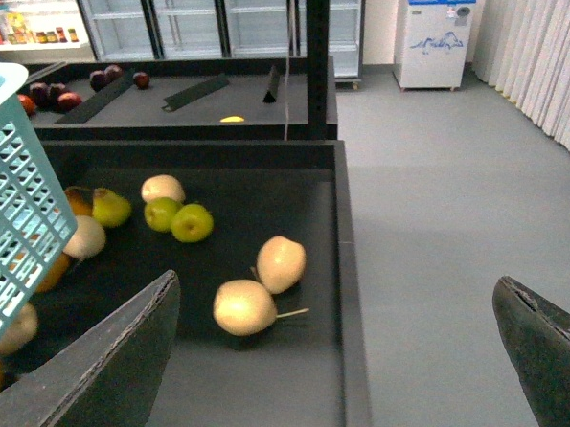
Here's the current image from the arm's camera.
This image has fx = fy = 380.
1. Quick one: is the basket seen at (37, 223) leftward of the tool tip?
Yes.
2. How far forward of the tool tip is the basket, along the tool axis? Use m.
0.264
